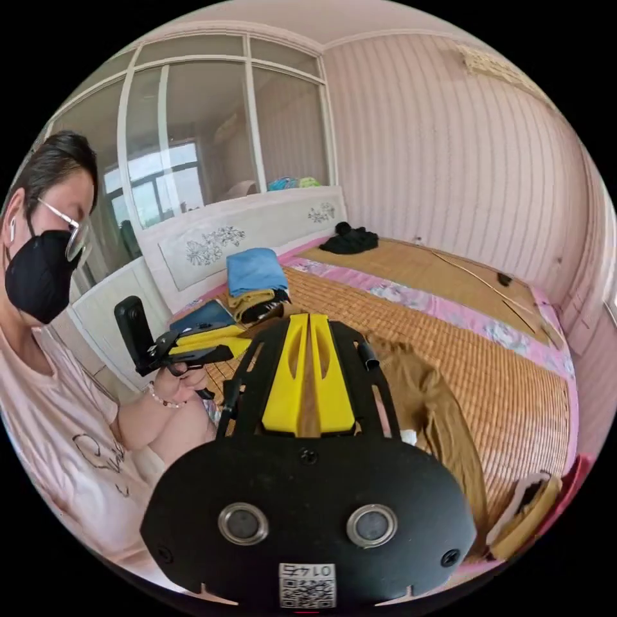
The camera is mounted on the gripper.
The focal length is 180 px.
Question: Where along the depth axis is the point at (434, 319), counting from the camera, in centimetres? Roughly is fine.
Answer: 68

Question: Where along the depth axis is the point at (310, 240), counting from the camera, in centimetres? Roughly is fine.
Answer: 154

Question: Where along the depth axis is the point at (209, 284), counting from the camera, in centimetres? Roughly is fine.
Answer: 108

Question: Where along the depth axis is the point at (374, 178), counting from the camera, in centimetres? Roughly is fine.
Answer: 134

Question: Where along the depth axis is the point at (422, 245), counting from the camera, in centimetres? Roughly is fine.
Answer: 140

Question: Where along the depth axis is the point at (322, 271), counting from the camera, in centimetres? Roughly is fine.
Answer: 113

